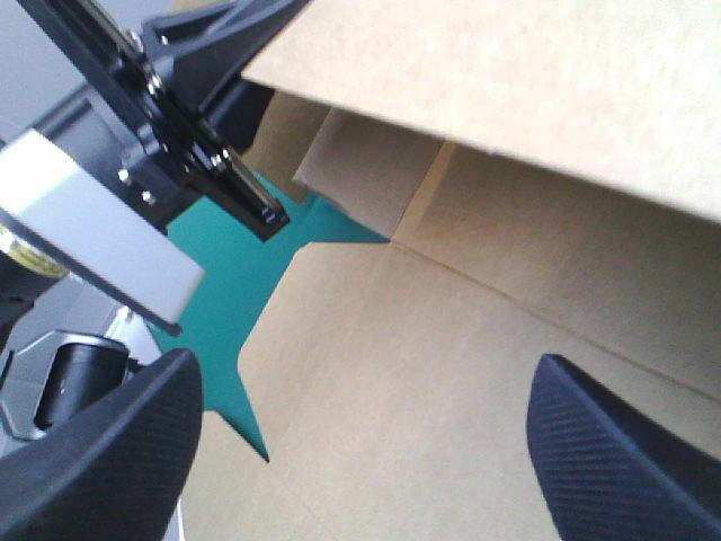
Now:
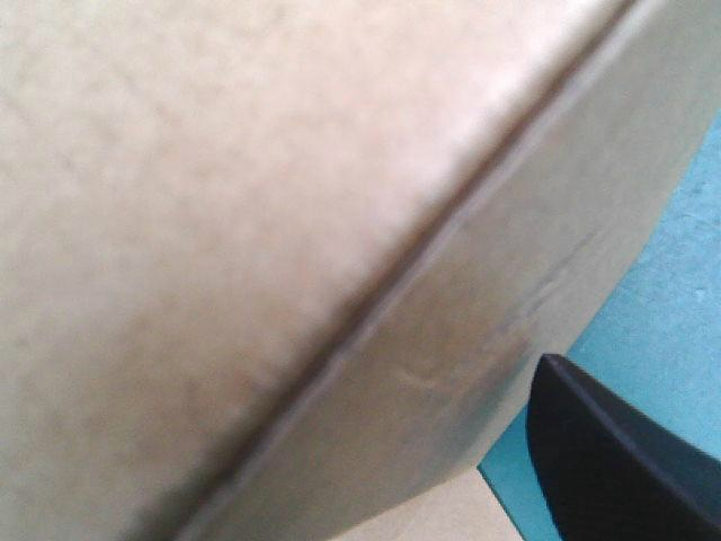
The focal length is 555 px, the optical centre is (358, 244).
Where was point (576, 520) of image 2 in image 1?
on the gripper
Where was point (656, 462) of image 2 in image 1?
on the gripper
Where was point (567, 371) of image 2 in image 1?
on the gripper
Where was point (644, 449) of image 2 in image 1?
on the gripper
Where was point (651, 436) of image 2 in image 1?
on the gripper
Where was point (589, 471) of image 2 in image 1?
on the gripper
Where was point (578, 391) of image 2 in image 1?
on the gripper
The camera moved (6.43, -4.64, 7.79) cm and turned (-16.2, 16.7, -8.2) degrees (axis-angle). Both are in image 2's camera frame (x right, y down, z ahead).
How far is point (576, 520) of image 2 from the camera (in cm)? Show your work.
In image 1: it moves with the camera, so can't triangulate
Estimated depth ≈ 10.0 cm
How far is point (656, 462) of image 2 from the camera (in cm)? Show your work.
In image 1: it moves with the camera, so can't triangulate
Estimated depth ≈ 7.9 cm
